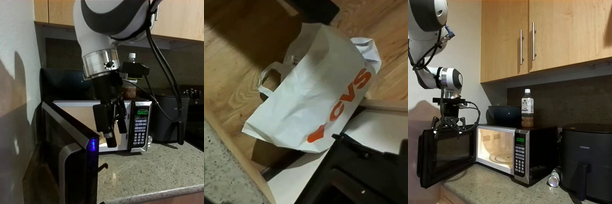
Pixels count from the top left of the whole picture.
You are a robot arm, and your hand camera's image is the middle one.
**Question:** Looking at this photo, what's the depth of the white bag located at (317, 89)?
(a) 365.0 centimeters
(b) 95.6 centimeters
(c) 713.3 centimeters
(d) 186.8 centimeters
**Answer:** b

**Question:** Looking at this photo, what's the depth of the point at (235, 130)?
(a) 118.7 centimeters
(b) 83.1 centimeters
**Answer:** a

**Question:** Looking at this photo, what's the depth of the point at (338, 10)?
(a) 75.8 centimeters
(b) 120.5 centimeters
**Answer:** b

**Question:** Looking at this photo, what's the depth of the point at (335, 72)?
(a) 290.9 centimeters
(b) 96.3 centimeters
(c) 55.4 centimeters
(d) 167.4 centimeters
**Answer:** b

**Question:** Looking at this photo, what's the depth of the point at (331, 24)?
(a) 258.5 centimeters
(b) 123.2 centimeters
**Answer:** b

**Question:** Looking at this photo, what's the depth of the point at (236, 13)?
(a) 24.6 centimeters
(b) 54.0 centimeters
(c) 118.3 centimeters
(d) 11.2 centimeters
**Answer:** c

